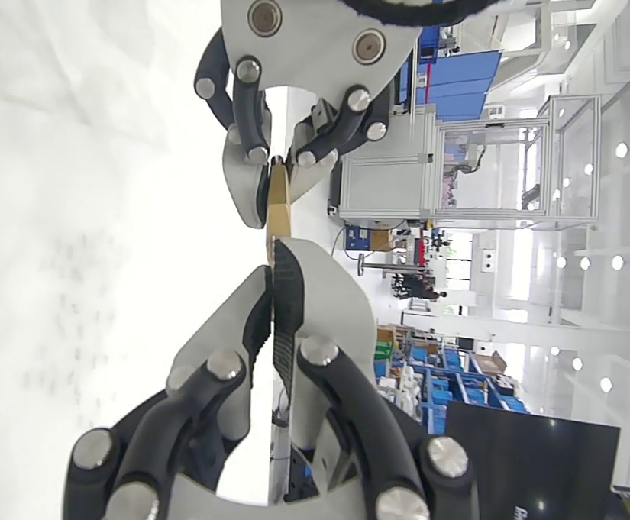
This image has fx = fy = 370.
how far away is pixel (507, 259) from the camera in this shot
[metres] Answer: 6.333 metres
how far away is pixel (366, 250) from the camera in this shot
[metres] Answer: 3.723 metres
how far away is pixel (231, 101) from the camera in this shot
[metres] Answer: 0.154 metres
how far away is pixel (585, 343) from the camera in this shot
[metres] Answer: 5.717 metres
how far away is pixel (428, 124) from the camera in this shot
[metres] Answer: 2.946 metres
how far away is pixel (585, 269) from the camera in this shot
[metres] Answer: 6.113 metres
